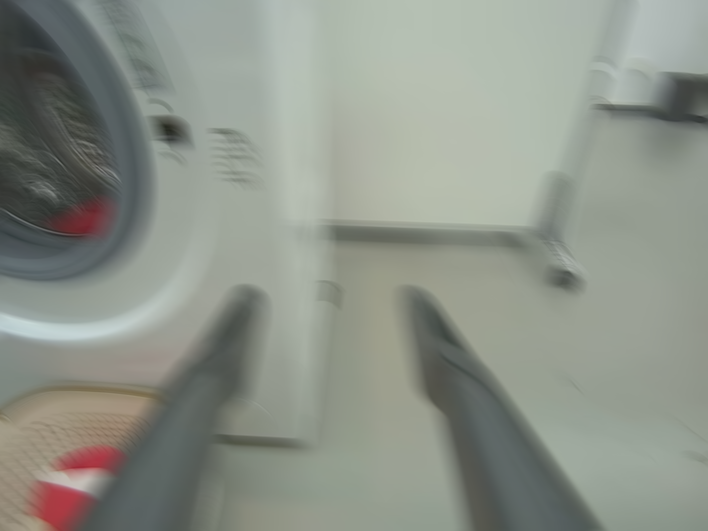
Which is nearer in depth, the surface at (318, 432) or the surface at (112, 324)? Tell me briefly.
The surface at (112, 324), it seems.
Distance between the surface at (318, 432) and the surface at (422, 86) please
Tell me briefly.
roughly 784 mm
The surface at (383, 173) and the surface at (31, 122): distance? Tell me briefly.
~757 mm
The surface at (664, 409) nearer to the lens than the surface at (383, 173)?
yep
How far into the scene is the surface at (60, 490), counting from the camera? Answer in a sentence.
I'd estimate 406 mm.
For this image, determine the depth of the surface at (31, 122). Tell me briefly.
593 mm or so.
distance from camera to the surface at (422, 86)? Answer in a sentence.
Its depth is about 878 mm.
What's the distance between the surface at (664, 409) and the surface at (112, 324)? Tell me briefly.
approx 892 mm
